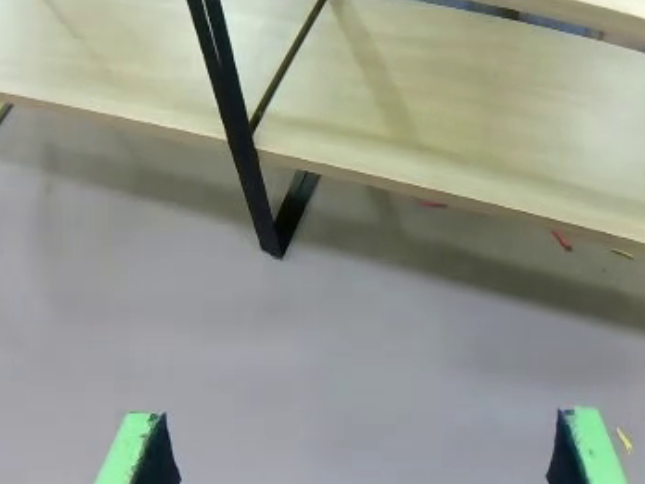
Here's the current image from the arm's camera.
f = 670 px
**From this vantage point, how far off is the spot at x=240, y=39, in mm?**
It's roughly 558 millimetres from the lens.

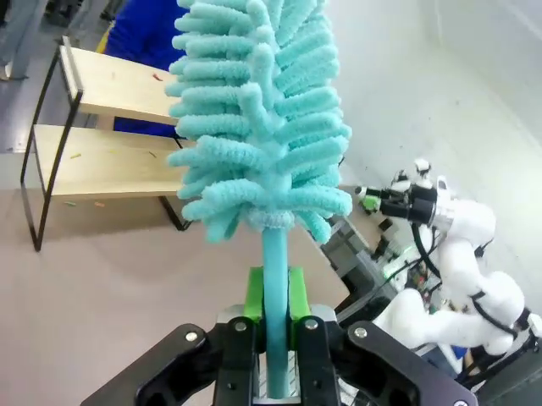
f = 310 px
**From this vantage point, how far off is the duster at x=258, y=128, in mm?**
It's roughly 102 millimetres from the lens.

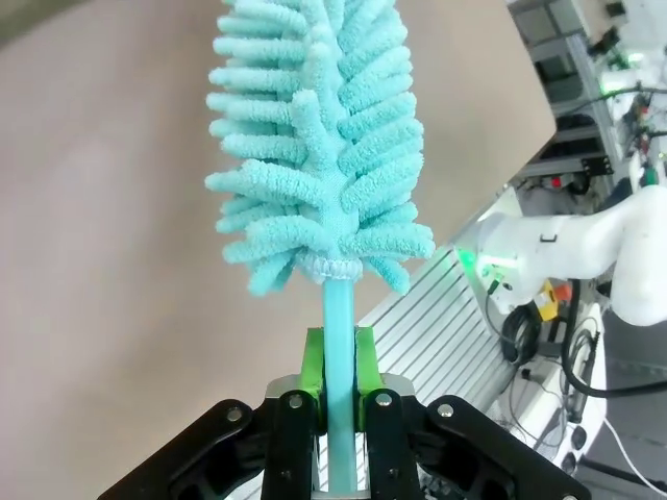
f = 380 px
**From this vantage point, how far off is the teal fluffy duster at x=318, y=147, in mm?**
It's roughly 101 millimetres from the lens.

